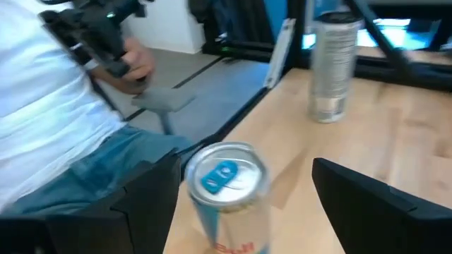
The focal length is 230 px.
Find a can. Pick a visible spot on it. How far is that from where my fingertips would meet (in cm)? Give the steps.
Where the fingertips would meet: pixel (252, 166), depth ≈ 10.9 cm
Can: pixel (227, 190), depth ≈ 13.6 cm
Forward = object depth − fingertip depth = 13.6 − 10.9 = 2.7 cm
Right of the fingertips ≈ -1.2 cm
Down from the fingertips ≈ 1.9 cm
Distance = √(forward² + right² + down²) = √(2.7² + (-1.2)² + 1.9²) = 3.5 cm
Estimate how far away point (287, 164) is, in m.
0.315
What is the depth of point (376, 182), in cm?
7.8
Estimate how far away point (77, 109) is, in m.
0.490
